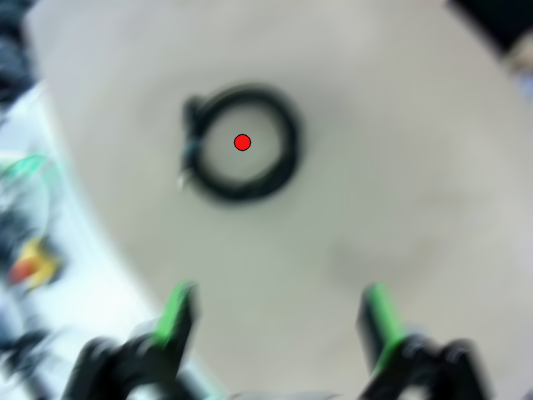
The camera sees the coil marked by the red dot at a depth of 339 millimeters.
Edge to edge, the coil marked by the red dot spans 126 millimeters.
